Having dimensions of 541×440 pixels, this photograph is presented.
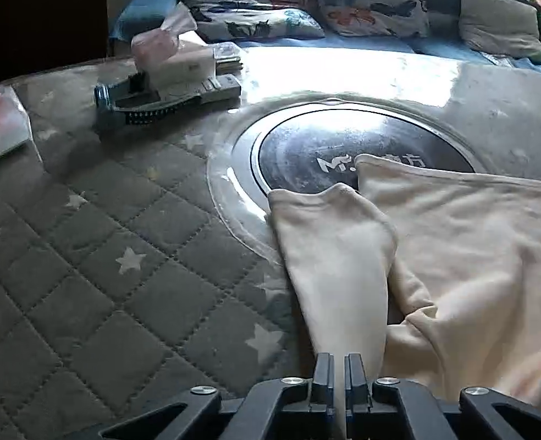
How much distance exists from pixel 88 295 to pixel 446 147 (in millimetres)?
402

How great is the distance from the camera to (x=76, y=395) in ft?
0.694

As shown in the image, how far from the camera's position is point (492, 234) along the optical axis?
325 millimetres

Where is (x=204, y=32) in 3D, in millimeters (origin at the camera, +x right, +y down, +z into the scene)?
(-308, -804, 1612)

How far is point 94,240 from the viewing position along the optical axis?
0.308 meters

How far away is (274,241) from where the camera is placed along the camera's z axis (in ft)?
1.033

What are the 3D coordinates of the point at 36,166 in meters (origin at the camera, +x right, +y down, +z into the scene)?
(-0.253, -0.062, 0.384)

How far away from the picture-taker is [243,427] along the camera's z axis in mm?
78

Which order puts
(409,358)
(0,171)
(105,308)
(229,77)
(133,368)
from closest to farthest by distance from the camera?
1. (409,358)
2. (133,368)
3. (105,308)
4. (0,171)
5. (229,77)

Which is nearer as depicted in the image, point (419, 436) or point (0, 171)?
point (419, 436)

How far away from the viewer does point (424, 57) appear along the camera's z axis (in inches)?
26.90

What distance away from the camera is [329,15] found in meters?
1.867

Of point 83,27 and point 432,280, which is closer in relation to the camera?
point 432,280

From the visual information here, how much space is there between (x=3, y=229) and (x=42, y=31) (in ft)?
7.466

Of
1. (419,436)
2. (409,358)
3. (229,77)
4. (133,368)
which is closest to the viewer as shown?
(419,436)

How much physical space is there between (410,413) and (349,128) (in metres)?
0.408

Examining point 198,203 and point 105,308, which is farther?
point 198,203

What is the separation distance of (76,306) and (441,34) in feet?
7.938

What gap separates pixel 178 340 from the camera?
245mm

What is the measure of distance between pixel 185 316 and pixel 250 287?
0.164 ft

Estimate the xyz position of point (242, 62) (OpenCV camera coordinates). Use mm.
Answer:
(-48, -233, 575)

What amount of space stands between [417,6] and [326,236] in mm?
2112

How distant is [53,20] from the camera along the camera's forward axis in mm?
1920
